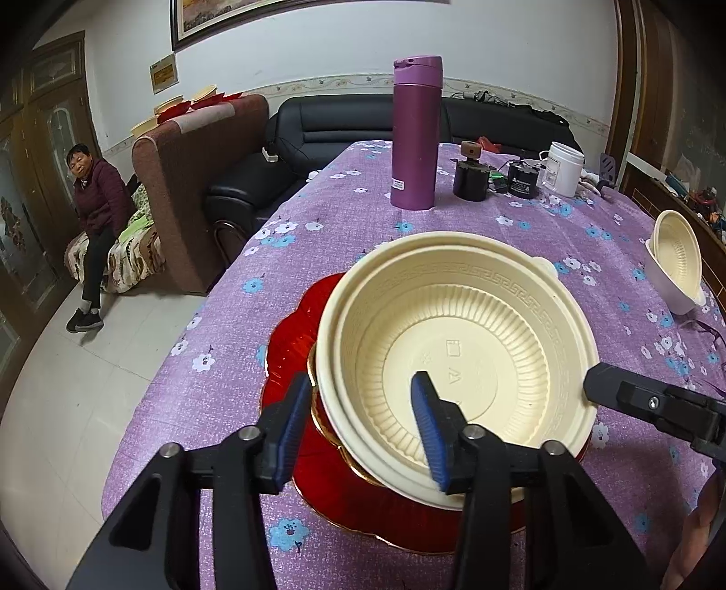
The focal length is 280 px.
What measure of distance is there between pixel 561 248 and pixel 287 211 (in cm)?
39.1

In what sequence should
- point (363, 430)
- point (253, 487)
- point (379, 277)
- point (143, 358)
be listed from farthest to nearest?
point (143, 358) > point (379, 277) > point (363, 430) > point (253, 487)

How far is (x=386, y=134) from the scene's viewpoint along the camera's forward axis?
130.9 cm

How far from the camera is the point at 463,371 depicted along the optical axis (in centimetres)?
15.7

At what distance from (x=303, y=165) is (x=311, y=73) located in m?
0.700

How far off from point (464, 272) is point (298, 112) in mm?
1628

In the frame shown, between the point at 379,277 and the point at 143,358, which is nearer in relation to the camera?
the point at 379,277

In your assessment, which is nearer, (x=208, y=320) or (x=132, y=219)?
(x=208, y=320)

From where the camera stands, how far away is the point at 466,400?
14.6cm

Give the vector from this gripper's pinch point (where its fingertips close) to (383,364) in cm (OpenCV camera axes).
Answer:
(1.2, -0.1, 2.5)

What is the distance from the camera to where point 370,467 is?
3.43 inches

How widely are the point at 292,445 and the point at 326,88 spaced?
1918 mm

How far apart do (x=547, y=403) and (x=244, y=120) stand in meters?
1.777

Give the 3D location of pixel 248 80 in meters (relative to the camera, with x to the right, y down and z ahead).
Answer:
(-0.775, -1.530, 1.320)

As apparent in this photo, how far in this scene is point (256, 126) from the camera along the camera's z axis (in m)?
1.376

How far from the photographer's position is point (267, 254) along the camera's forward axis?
0.962 ft

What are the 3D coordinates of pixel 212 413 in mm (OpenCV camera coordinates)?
(-105, 76, 165)

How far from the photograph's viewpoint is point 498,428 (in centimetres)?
13.3

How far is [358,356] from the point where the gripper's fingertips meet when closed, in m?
0.017

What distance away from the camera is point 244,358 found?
20.0 cm

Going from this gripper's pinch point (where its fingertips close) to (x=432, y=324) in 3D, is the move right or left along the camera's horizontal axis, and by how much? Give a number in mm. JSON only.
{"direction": "right", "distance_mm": 45}

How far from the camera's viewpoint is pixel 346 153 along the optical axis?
0.581 meters

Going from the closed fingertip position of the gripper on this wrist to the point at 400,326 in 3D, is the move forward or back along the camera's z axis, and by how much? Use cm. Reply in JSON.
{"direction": "forward", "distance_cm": 3.9}

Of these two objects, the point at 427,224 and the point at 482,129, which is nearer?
the point at 427,224

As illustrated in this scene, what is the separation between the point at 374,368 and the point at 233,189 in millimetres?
1271

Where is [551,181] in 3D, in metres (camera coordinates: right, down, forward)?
(0.413, -0.271, 0.465)

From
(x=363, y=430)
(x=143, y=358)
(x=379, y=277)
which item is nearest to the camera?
(x=363, y=430)
